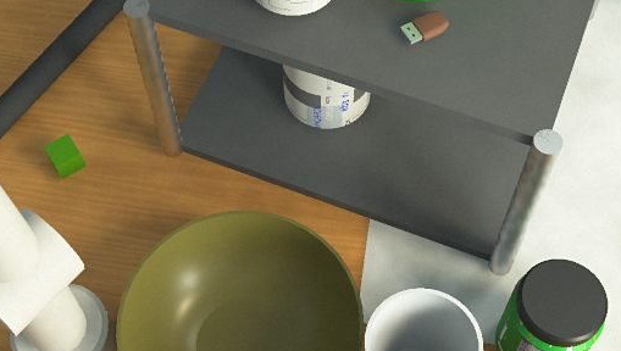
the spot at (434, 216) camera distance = 80.9 cm
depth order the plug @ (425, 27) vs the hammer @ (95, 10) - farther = the hammer
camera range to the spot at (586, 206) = 82.4 cm
